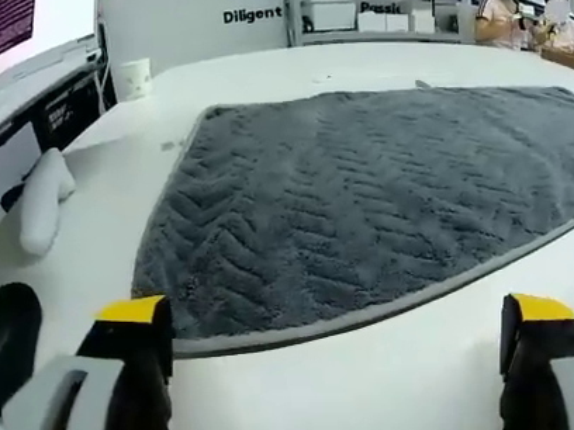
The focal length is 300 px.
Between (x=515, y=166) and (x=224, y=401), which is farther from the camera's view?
(x=515, y=166)

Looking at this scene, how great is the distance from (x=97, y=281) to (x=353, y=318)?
0.523 ft

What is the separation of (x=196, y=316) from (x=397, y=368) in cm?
9.7

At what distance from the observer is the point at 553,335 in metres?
0.055

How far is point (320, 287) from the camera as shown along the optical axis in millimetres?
149

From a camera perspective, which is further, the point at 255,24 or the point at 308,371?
the point at 255,24

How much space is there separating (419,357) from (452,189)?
13.5 centimetres

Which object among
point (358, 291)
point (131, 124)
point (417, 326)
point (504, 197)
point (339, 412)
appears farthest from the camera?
point (131, 124)

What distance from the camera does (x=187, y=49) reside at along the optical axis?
2276 millimetres

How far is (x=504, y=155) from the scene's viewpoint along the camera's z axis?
0.724 feet

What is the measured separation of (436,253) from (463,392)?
0.082 meters

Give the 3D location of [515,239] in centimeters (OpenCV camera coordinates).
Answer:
(13.9, 2.1, 14.5)

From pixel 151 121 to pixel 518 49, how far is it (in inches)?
69.56

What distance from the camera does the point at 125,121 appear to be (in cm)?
44.6

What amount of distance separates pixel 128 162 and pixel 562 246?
40.5 cm

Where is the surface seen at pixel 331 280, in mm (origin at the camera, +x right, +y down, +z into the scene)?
(22, 34, 151)

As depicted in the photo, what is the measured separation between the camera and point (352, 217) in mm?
189

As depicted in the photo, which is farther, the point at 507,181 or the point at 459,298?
the point at 507,181

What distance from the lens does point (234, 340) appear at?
0.130 m

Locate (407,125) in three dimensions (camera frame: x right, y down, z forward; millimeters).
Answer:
(129, -95, 292)

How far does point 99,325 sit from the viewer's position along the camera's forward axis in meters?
0.080

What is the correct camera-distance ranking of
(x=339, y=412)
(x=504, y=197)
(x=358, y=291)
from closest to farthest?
(x=339, y=412)
(x=358, y=291)
(x=504, y=197)

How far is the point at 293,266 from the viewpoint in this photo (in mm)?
163
